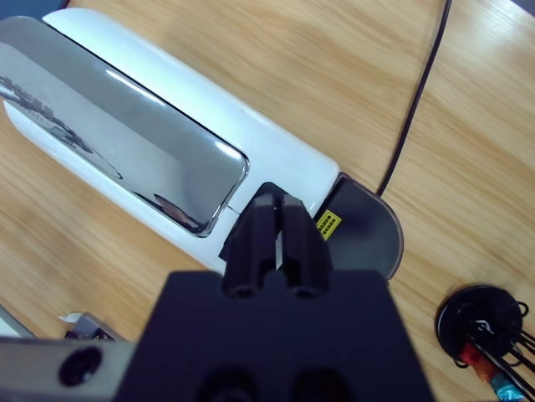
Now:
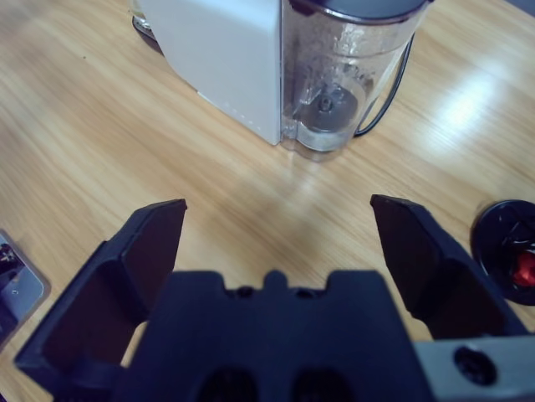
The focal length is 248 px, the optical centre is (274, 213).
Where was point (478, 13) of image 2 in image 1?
[501, 54]
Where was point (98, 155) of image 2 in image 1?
[138, 255]
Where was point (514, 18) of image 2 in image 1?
out of view
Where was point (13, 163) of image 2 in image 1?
[77, 263]
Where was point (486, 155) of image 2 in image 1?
[466, 241]
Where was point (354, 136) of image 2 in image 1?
hidden
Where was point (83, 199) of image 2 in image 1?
[138, 291]
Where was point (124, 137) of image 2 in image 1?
[153, 239]
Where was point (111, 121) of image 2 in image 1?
[139, 224]
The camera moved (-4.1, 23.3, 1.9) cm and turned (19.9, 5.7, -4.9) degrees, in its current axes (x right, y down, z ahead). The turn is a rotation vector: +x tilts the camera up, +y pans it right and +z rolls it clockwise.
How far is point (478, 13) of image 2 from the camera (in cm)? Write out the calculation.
Same point in image 1: (501, 54)
Lens distortion: too large to triangulate
Depth: about 34.3 cm
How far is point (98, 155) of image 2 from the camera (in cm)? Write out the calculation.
Same point in image 1: (138, 255)
Lens distortion: small
Without the rotation = (138, 255) rotated by (-19.9, -5.7, 4.9) degrees = (75, 344)
Parallax in y = 344 - 155 = 189 px
Pixels from centre = 344 - 213 = 131 px
Depth = (focal length * move down - pixels from centre * move ahead) / parallax = (248 * 23.3 - 131 * 1.9) / 189 = (5778.4 - 248.9) / 189 = 5529.5 / 189 = 29.3 cm
